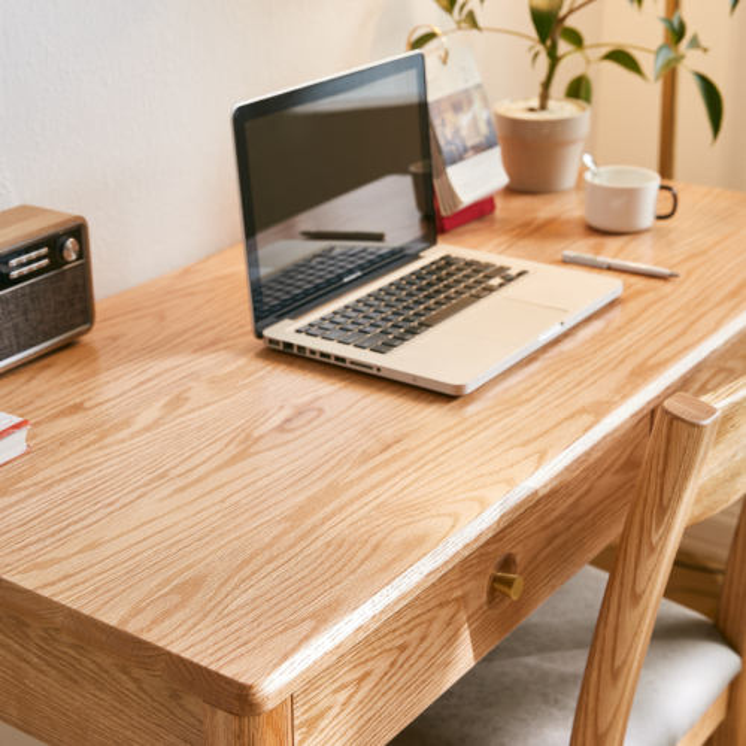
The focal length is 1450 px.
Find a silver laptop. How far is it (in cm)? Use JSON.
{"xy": [382, 240], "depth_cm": 144.2}
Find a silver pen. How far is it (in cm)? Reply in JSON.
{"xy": [616, 264], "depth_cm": 146.1}
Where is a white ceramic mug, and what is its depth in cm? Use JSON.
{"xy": [624, 199], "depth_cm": 154.1}
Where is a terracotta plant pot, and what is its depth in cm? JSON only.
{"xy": [542, 142], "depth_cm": 168.1}
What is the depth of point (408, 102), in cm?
143.9
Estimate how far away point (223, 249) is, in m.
1.59
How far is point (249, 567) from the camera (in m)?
1.03
